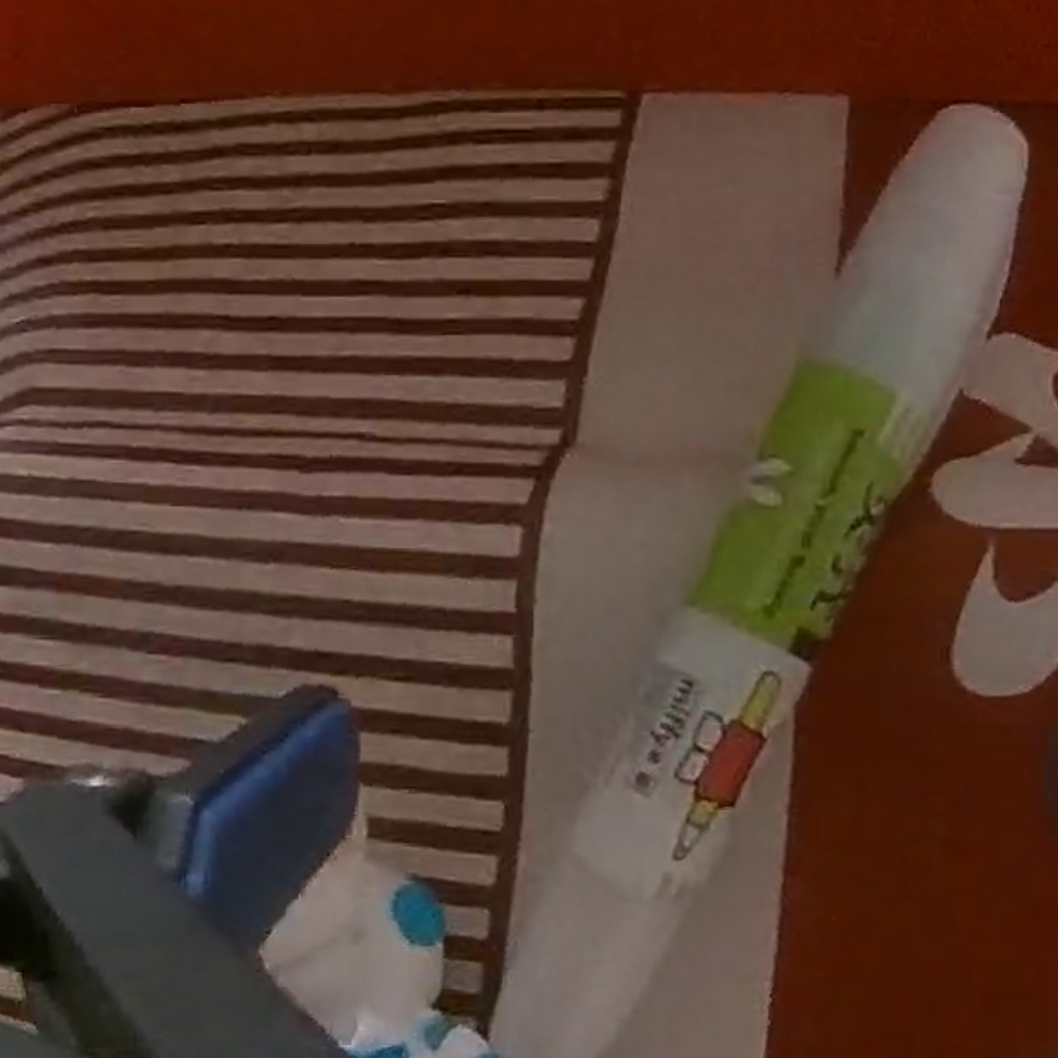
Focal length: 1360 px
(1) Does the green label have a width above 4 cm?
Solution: no
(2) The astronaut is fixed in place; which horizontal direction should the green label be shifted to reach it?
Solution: left
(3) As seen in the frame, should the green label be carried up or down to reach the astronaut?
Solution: down
